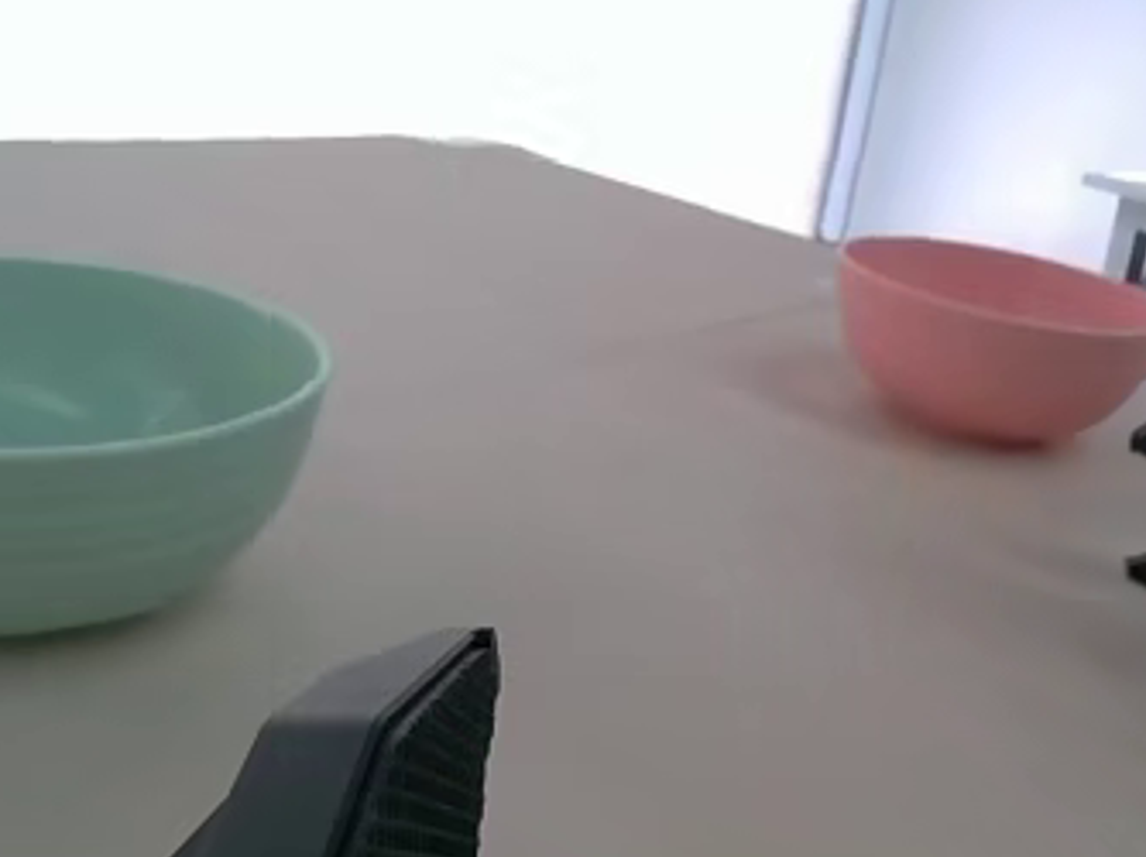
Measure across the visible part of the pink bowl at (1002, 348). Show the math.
Physical size ~ 11.2 cm
Opposite edges: (841, 314), (1143, 379)
Size in the image = sqrt((1143 - 841)**2 + (379 - 314)**2) = 309 px
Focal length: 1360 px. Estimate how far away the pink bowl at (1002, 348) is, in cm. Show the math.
Depth = focal length * physical size / size in the image = 1360 * 11.2 / 309 = 49.3 cm
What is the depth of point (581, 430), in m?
0.46
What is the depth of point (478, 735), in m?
0.10
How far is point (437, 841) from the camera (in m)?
0.09
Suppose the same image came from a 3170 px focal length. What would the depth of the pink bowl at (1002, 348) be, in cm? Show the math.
Depth = focal length * physical size / size in the image = 3170 * 11.2 / 309 = 114.9 cm
